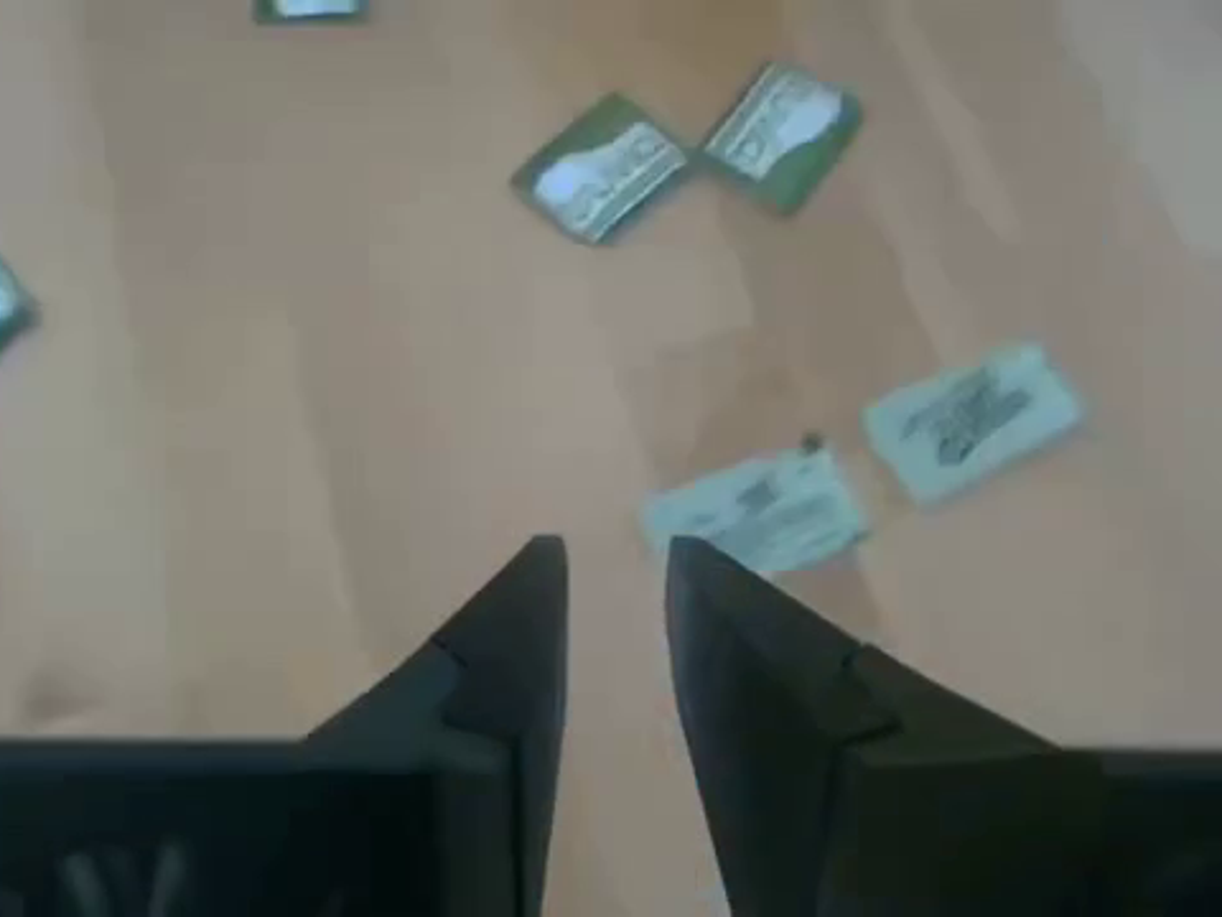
Query: Estimate the pale green packet at x=966, y=421's real width, not how big it looks in the image.
Result: 0.032 metres
